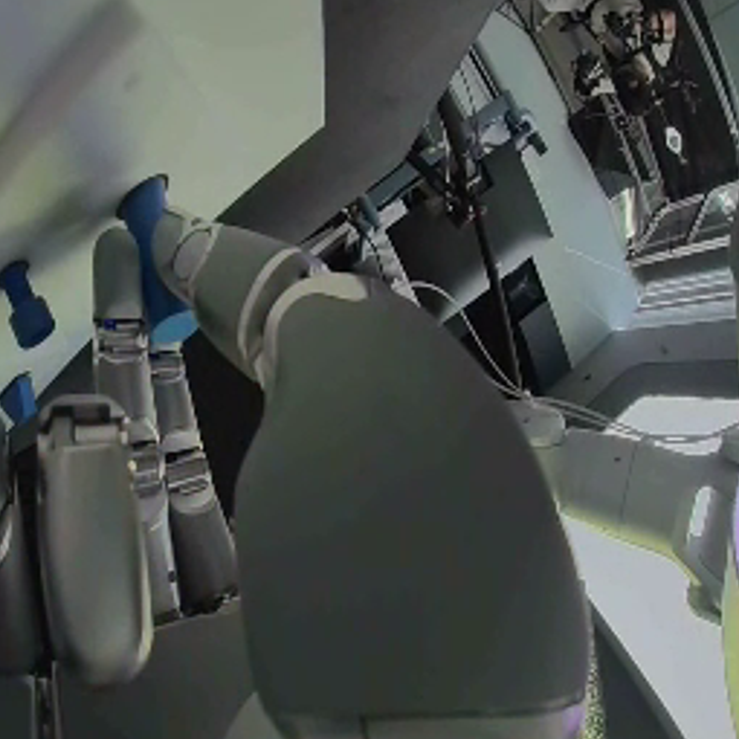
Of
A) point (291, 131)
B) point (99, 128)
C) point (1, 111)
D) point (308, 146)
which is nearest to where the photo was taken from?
point (1, 111)

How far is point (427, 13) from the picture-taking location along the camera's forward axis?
182mm

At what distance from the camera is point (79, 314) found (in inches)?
6.01

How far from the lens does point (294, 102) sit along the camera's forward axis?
15.8 centimetres

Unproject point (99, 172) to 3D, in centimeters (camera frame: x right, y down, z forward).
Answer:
(-7.1, -4.5, 8.4)

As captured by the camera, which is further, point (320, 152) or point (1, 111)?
point (320, 152)

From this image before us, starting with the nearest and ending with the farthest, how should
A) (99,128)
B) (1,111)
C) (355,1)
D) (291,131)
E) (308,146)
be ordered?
(1,111), (99,128), (355,1), (291,131), (308,146)

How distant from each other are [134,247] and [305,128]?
0.405 feet

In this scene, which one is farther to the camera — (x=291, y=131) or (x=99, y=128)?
(x=291, y=131)

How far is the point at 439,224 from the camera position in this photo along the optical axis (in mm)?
1399

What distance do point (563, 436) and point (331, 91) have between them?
15.89 inches

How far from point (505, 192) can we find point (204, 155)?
1436mm

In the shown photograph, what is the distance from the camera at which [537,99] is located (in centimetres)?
256.1

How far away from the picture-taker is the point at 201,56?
0.088 m

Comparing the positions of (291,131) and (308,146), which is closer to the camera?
(291,131)

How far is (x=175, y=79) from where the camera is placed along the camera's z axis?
0.262 ft

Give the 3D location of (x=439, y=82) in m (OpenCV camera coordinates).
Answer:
(0.072, -0.201, 0.319)

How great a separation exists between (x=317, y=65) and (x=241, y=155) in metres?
0.048

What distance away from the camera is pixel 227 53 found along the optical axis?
96mm

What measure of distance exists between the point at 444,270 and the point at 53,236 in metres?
1.413

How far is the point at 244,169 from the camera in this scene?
179 millimetres

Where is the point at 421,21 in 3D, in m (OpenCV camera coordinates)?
(0.038, -0.151, 0.188)

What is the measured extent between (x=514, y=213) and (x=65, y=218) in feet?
4.909
